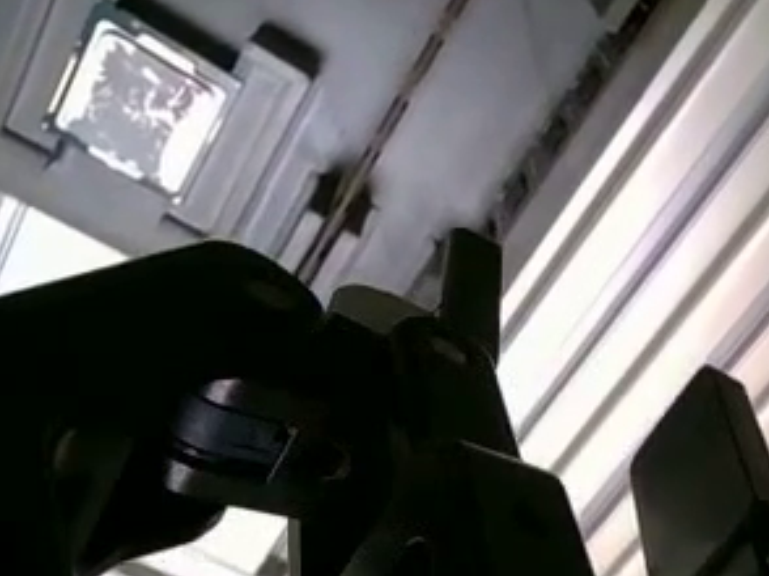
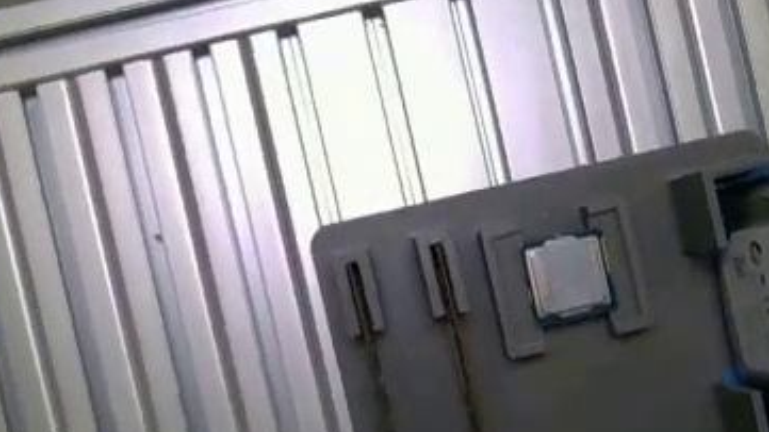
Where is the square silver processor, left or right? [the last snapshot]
right
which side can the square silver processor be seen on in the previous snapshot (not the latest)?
left
